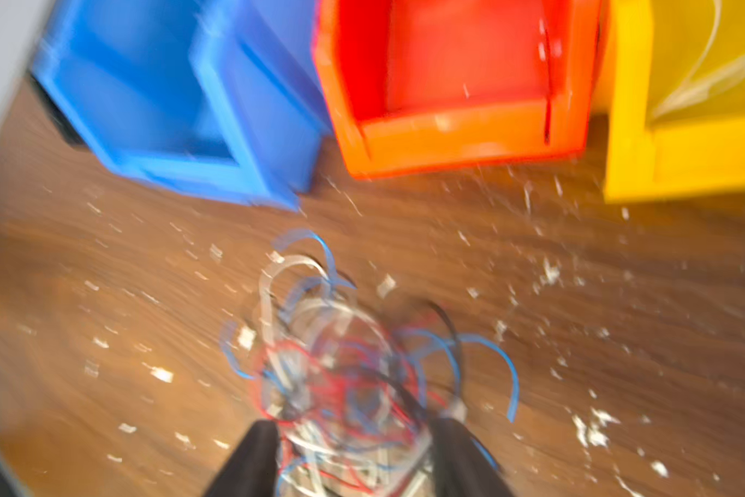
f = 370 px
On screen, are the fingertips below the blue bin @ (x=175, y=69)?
yes
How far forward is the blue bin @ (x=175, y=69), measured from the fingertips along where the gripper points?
26.7 cm
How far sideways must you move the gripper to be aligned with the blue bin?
left by 13.9 cm
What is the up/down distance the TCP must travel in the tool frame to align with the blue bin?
up by 6.5 cm
